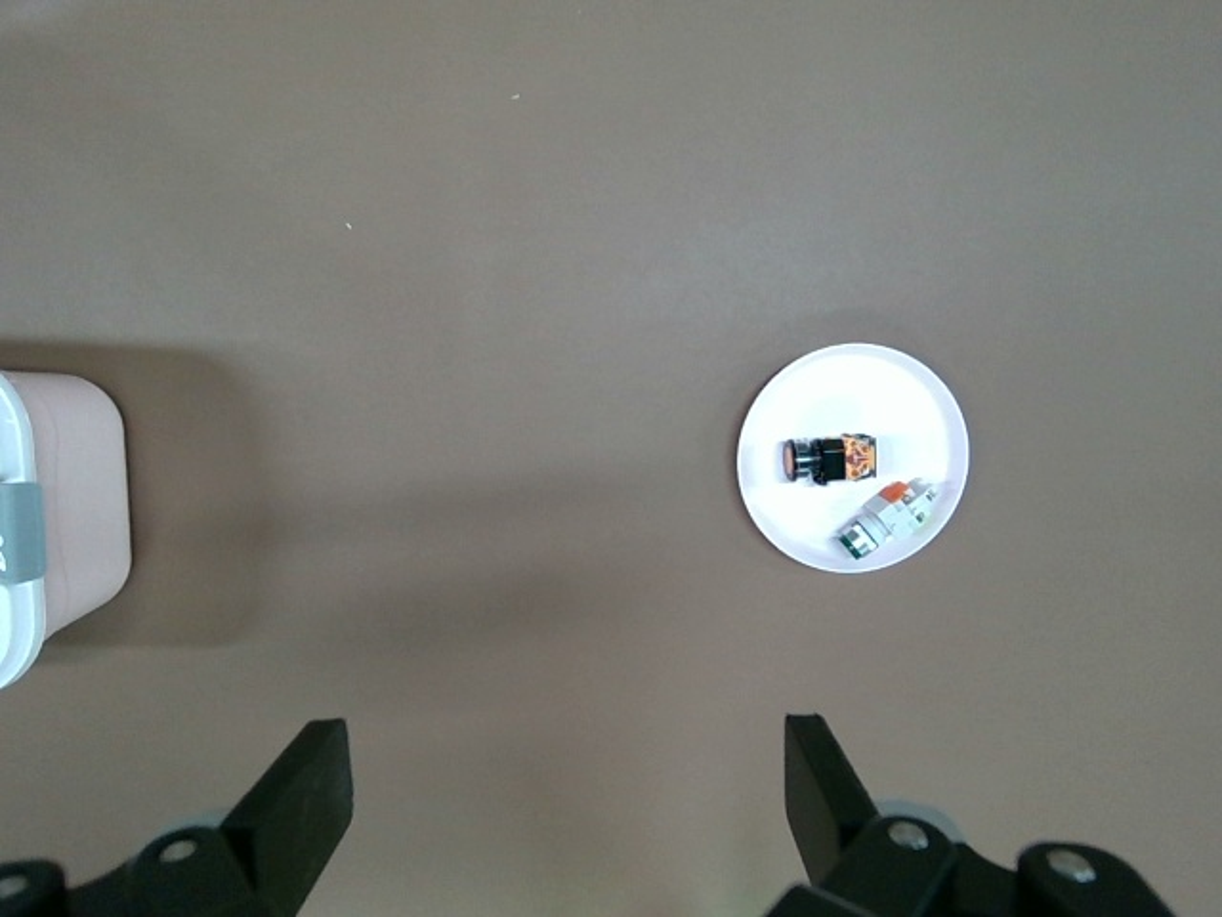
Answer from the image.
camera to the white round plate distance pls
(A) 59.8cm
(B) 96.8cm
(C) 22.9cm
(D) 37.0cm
A
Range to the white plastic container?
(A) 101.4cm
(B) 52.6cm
B
